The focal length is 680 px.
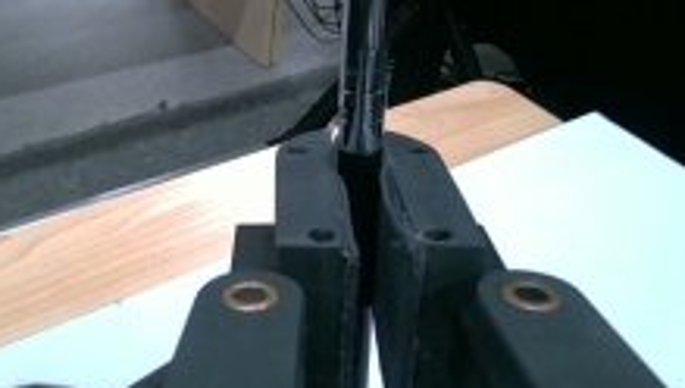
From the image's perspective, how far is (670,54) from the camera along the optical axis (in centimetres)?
114.4

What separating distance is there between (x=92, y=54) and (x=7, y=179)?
1.697 feet

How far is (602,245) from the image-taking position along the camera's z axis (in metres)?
0.43

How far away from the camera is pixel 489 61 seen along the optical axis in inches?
61.51

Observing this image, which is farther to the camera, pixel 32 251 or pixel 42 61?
pixel 42 61

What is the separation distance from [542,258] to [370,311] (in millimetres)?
334

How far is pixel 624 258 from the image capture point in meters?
0.42

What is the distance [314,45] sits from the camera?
188.4 centimetres

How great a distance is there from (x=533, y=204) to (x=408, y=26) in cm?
108.2

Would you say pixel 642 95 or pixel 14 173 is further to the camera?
pixel 14 173

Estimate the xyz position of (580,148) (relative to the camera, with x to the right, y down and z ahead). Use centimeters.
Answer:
(17.3, -3.4, 51.2)

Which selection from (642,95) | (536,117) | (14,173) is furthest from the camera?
(14,173)

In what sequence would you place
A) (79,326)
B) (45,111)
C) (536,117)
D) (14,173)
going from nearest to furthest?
(79,326) → (536,117) → (14,173) → (45,111)

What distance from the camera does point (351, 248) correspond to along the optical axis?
81 mm

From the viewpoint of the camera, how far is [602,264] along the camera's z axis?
418 millimetres

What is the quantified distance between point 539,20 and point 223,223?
110.8cm

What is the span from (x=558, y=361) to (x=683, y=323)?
369 millimetres

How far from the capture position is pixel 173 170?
4.574 ft

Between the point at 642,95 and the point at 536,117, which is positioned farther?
the point at 642,95

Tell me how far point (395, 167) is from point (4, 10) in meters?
2.03

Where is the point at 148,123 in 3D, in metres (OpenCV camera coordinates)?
(-0.440, -0.160, 1.502)

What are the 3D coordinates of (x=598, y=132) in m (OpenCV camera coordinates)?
(0.193, -0.047, 0.530)

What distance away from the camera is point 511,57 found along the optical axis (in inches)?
57.70
